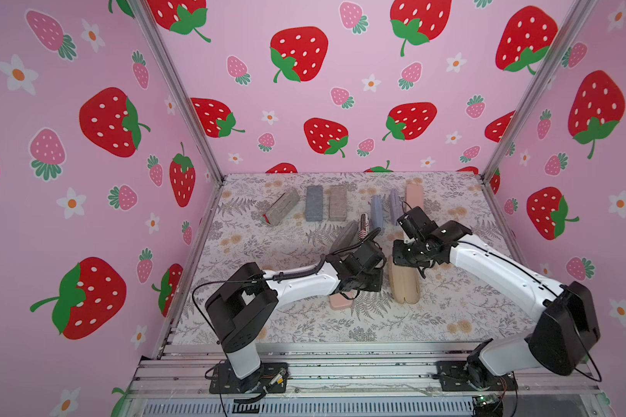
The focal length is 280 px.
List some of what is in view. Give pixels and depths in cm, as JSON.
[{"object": "grey case mint interior", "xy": [337, 204], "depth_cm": 110.5}]
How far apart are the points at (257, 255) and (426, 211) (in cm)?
67.1
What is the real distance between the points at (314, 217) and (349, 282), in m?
0.466
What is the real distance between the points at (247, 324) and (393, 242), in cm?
44.6
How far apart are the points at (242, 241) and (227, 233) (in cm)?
7.6
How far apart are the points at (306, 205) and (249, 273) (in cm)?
62.4
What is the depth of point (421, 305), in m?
0.880
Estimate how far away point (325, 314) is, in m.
0.863
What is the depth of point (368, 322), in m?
0.851
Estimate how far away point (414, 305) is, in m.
0.876
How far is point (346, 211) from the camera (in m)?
1.100
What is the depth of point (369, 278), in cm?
75.5
